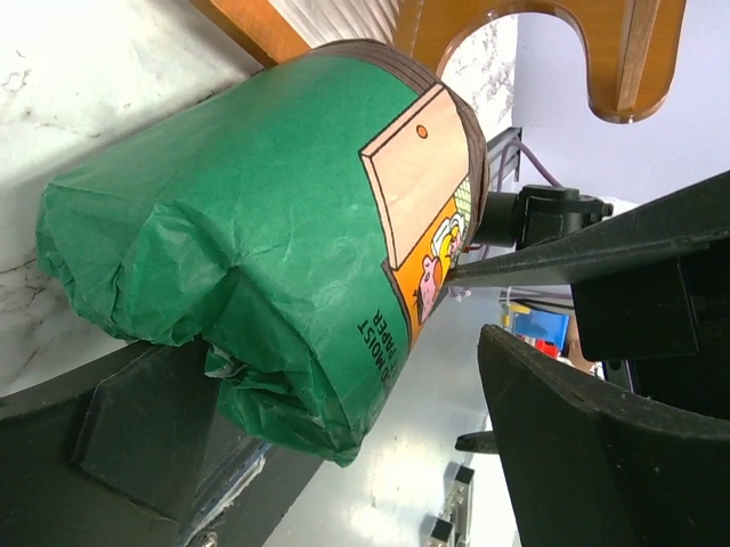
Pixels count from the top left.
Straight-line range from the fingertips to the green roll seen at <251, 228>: 6.1 cm.
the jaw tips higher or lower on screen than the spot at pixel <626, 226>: Lower.
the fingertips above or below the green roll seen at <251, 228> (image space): Below.
